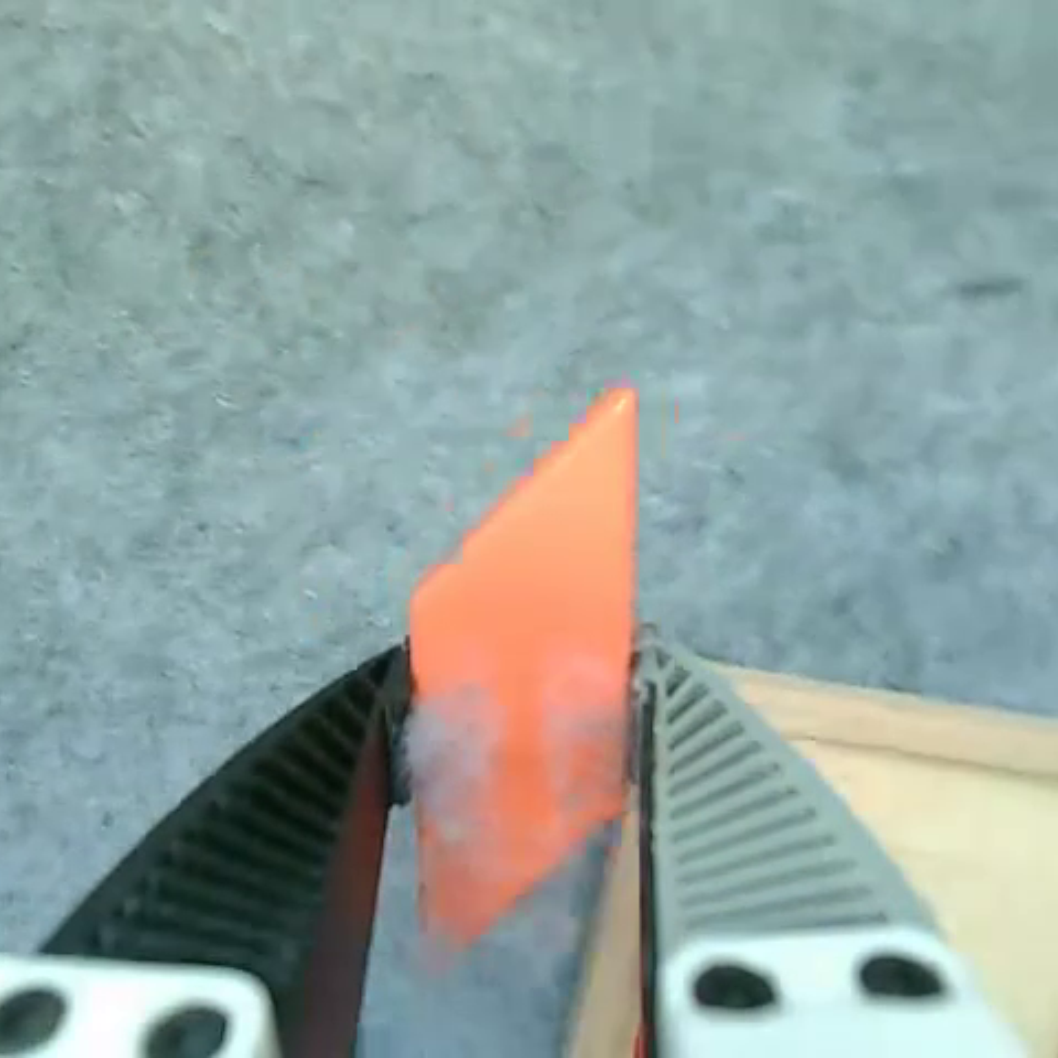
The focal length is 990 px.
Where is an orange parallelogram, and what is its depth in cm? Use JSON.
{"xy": [525, 622], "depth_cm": 12.4}
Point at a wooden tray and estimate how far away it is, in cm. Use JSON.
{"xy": [1050, 836], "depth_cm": 20.9}
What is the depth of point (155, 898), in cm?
8.7
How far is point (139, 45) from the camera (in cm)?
17.6
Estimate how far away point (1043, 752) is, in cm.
19.9
